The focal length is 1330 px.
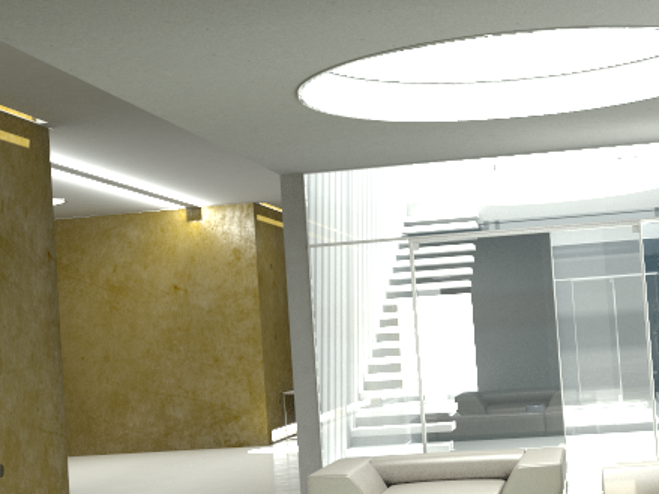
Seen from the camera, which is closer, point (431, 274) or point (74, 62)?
point (74, 62)

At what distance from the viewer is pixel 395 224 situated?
10.5 m

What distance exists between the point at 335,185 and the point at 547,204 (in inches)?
66.1

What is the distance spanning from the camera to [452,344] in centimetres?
1031

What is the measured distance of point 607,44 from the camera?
307 inches

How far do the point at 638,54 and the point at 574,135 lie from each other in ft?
4.86

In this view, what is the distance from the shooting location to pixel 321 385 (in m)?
10.5

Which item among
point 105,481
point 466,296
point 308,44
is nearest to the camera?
point 308,44

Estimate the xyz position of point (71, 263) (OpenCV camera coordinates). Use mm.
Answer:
(-3576, 232, 18580)

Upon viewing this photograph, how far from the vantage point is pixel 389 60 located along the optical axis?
790 centimetres

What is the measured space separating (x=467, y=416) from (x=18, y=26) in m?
5.77

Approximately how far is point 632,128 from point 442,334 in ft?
7.20

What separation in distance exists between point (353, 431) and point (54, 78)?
3536 millimetres

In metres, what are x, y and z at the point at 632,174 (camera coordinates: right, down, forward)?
(2.33, -0.55, 10.16)

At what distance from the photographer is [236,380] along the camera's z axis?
1802cm

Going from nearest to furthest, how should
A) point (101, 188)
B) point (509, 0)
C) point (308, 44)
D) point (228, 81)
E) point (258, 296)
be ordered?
point (509, 0)
point (308, 44)
point (228, 81)
point (101, 188)
point (258, 296)

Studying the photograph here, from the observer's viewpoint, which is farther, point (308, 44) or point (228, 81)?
point (228, 81)

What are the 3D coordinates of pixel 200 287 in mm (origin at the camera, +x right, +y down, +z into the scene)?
(-1756, 555, 18204)

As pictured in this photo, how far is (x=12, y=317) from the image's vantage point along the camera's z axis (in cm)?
1035

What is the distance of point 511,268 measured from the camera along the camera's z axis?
1026 centimetres

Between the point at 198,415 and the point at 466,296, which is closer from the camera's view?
the point at 466,296

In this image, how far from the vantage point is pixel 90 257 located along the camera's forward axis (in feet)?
60.8

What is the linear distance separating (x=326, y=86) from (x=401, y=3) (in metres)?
2.43
